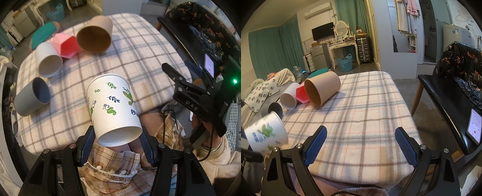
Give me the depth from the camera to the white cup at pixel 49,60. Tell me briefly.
Close to 16.5 cm.
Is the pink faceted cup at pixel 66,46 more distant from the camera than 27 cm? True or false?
false
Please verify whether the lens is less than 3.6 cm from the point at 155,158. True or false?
false
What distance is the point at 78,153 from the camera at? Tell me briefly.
Its depth is about 6.3 cm.
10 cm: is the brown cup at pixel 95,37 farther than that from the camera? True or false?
true
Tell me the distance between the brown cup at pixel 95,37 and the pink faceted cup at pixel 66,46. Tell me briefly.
I'd say 9.6 cm.
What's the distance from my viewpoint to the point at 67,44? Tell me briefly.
Its depth is about 17.7 cm.
